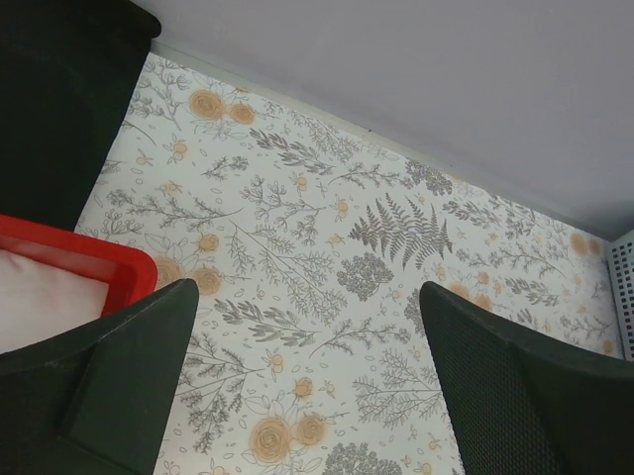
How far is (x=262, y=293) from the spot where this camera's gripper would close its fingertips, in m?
0.255

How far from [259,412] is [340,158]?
30.6cm

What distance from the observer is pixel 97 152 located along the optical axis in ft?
1.207

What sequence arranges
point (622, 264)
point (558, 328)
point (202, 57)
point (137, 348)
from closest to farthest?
1. point (137, 348)
2. point (202, 57)
3. point (558, 328)
4. point (622, 264)

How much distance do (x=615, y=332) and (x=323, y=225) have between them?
0.515 metres

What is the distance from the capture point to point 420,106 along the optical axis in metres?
0.494

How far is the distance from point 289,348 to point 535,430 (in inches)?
13.11

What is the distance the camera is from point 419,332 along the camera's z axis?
18.05 inches

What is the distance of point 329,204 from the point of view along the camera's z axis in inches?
18.22

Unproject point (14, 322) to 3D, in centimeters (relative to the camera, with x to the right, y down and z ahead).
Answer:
(-21.0, 5.8, 27.3)

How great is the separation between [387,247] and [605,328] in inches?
15.86

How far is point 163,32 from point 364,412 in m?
0.475

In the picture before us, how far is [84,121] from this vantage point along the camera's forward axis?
1.196 ft

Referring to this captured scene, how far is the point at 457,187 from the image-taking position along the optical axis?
1.831 ft

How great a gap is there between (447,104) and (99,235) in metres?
0.422

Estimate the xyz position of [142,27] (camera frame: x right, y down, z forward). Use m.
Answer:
(-0.180, -0.231, 0.414)

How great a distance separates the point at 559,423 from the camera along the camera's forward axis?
0.216 feet

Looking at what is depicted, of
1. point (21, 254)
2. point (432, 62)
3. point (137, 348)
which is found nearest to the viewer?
point (137, 348)

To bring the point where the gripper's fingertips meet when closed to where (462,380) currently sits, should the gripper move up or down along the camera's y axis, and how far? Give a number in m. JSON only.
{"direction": "down", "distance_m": 0.021}

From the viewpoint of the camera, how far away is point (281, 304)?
1.319 feet

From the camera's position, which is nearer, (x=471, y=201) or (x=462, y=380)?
(x=462, y=380)

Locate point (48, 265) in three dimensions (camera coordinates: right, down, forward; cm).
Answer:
(-20.8, 2.0, 30.6)

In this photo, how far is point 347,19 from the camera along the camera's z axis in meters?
0.400

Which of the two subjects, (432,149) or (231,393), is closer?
(231,393)

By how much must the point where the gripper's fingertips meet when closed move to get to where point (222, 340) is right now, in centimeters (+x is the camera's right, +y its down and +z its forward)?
(-8.1, 7.7, 21.8)

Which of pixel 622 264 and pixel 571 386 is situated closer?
pixel 571 386

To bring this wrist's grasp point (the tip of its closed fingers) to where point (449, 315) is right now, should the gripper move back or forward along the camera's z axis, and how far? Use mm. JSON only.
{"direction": "back", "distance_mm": 32}
